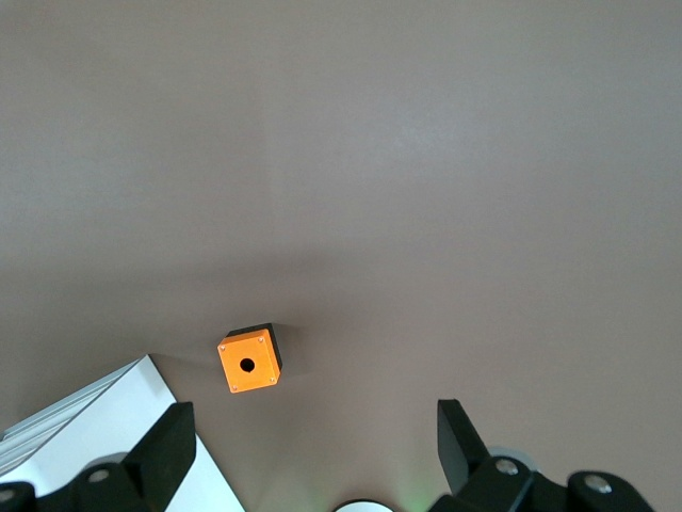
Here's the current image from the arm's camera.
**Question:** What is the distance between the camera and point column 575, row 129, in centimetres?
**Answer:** 60.1 centimetres.

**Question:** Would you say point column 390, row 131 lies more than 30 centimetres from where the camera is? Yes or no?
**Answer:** Yes.

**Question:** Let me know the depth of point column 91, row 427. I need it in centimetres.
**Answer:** 48.3 centimetres.

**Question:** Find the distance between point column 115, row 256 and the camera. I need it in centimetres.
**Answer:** 64.4 centimetres.

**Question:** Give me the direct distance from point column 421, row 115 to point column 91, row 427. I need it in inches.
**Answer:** 23.3 inches.

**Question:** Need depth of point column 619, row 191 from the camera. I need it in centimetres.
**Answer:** 61.5 centimetres.

